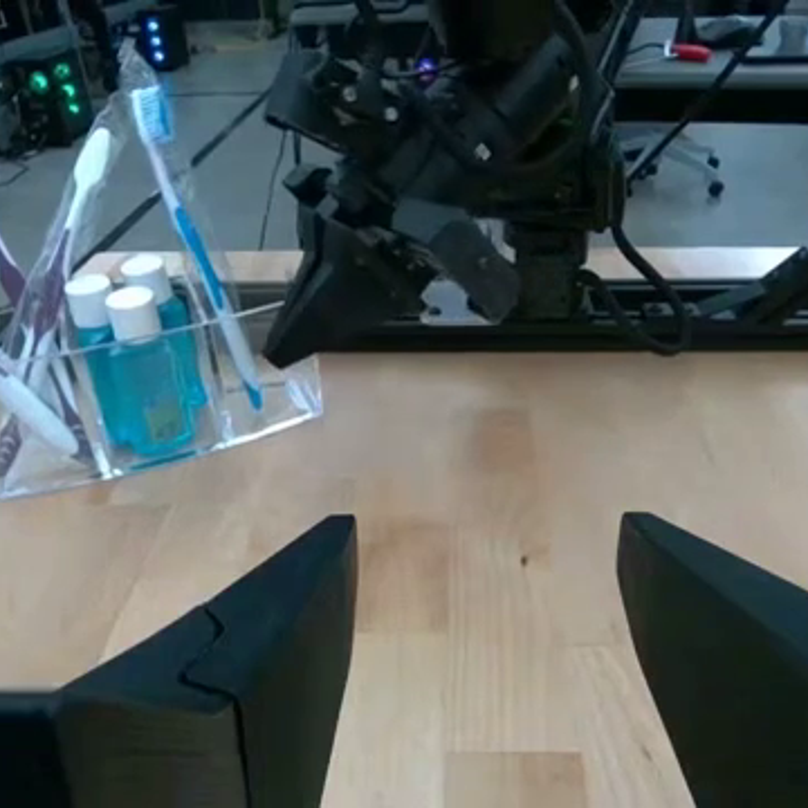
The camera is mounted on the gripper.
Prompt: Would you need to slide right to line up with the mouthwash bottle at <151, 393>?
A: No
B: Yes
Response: A

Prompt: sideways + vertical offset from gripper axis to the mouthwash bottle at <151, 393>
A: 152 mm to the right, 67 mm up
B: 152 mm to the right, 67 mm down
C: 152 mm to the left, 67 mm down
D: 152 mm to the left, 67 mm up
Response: C

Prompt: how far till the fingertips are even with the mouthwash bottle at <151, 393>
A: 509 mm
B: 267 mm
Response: B

